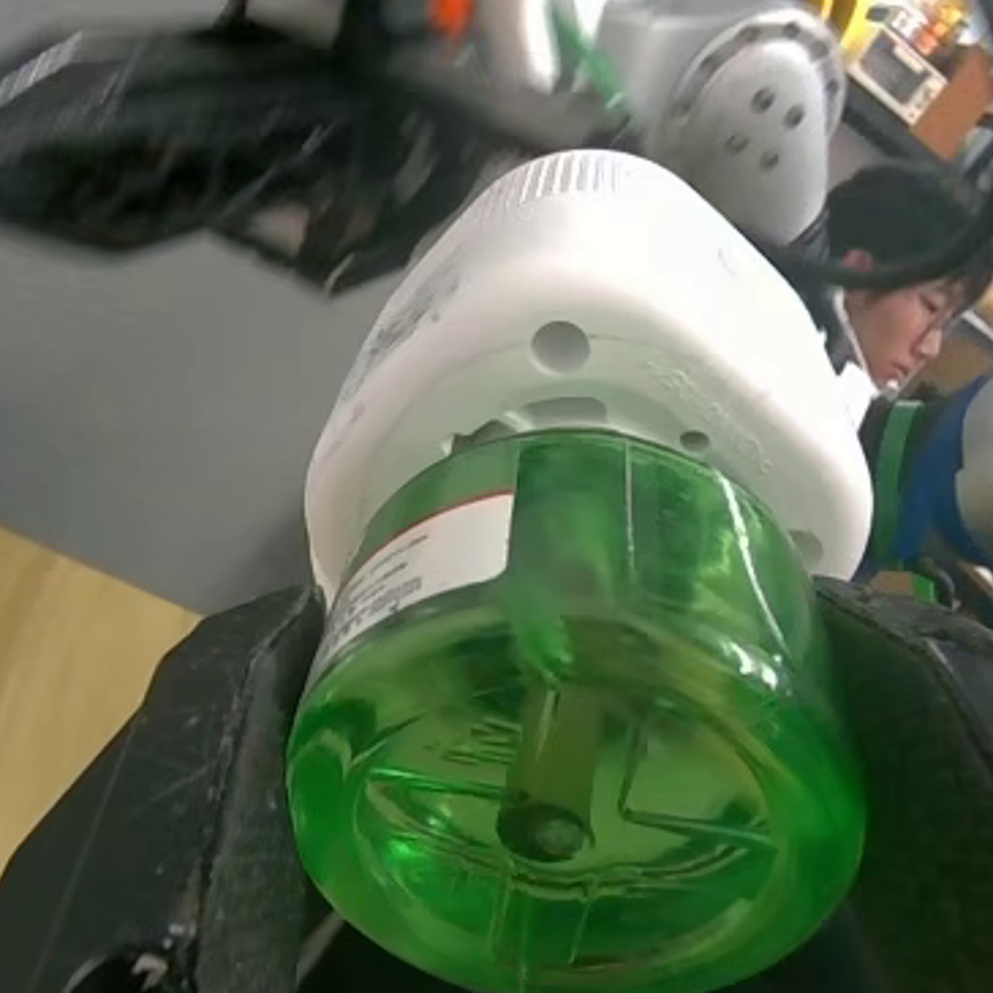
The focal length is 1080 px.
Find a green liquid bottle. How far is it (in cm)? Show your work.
Position in the image: (572, 773)
Edges: (288, 778), (824, 671)
Size in pixels = √((824 - 288)² + (778 - 671)²) = 547 px
Real size ≈ 4.0 cm
Distance from the camera = focal length × real size / size in pixels = 1080 × 4.0 / 547 = 7.9 cm
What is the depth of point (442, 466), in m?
0.094
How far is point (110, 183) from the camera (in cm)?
16.3
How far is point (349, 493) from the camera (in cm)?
10.9
